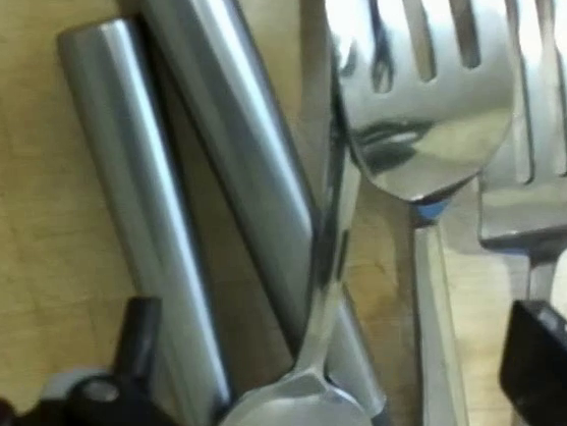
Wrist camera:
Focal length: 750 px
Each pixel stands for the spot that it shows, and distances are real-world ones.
point-to-point distance the spot at pixel (234, 116)–the spot at pixel (53, 55):
0.050 m.
the spot at pixel (301, 216)–the spot at pixel (105, 353) distance:
0.081 m.
the spot at pixel (105, 353) depth:
0.224 m.
the spot at pixel (411, 240) depth (from camera):
0.218 m.
3D dist the spot at pixel (13, 70) to the spot at pixel (192, 264):
0.067 m.
measured depth of the spot at pixel (192, 264):
0.189 m.
